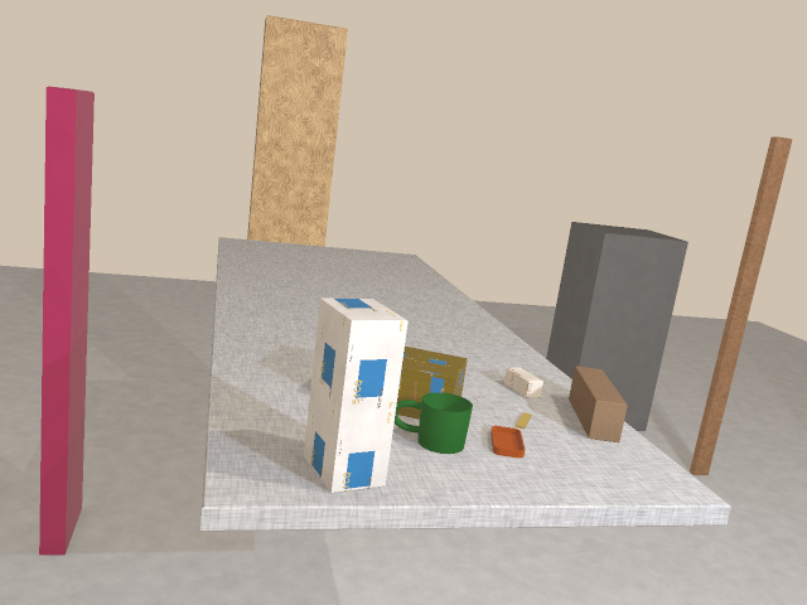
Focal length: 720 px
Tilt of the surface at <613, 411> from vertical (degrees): 0
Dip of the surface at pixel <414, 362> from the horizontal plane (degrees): 1
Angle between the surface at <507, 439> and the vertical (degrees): 89
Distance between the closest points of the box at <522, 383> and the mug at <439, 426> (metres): 0.244
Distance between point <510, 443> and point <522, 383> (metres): 0.225
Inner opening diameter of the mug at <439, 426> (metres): 0.068
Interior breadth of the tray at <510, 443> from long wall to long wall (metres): 0.039
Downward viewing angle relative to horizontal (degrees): 13
